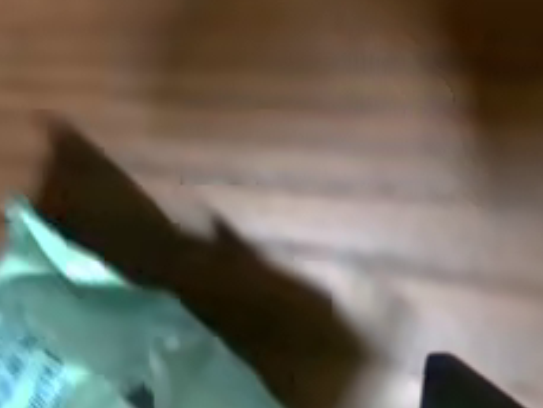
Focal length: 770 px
**Question:** Please verify whether the lens is less than 300 millimetres from the spot at (233, 202).
**Answer:** yes

**Question:** what is distance of the spot at (506, 387) to the camera
Measure in millimetres.
**Answer:** about 136 millimetres

**Question:** How far from the camera would you say the spot at (107, 338) is (millimetres)?
**Answer:** about 121 millimetres

**Question:** In this picture, how far from the camera is the spot at (273, 335) (millimetres)?
**Answer:** about 142 millimetres

**Question:** is the spot at (361, 209) closer than 85 millimetres to the camera
**Answer:** no

